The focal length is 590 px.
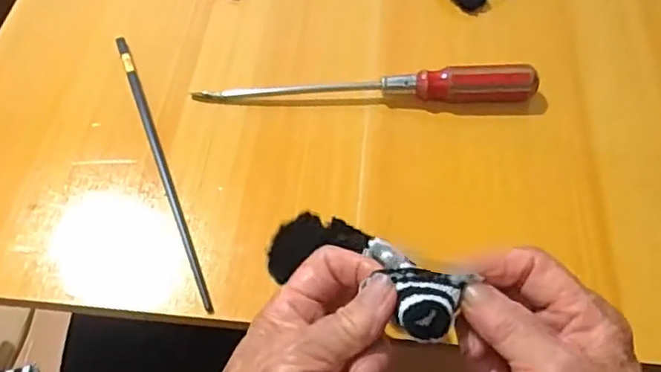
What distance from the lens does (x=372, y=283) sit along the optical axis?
284 mm

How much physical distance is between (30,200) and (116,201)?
0.057 m

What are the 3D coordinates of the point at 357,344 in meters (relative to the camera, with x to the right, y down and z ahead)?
(0.012, 0.071, 0.267)

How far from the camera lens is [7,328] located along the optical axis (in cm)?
59.8

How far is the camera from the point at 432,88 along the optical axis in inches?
16.46

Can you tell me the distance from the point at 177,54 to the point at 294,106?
107mm

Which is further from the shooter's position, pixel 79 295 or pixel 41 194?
pixel 41 194

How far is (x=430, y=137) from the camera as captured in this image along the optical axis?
41.7 centimetres

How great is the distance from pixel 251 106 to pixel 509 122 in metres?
0.186

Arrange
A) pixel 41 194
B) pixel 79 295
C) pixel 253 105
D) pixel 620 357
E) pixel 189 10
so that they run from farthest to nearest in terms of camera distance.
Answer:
pixel 189 10, pixel 253 105, pixel 41 194, pixel 79 295, pixel 620 357

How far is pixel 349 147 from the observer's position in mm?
413

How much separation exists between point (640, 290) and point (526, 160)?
0.109m

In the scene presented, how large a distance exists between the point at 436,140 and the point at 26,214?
0.277 m

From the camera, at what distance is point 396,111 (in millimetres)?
428

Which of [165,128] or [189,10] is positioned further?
[189,10]

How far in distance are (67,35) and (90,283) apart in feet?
0.709

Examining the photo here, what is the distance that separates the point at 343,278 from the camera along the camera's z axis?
29.3 centimetres

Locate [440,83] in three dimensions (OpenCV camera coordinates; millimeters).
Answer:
(76, -71, 415)

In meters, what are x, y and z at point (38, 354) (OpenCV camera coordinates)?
(-0.293, 0.169, 0.597)

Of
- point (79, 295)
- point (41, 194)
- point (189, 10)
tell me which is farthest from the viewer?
point (189, 10)

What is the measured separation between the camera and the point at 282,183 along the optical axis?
1.307ft

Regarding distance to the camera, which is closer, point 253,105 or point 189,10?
point 253,105

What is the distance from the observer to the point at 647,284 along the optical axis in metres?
0.358
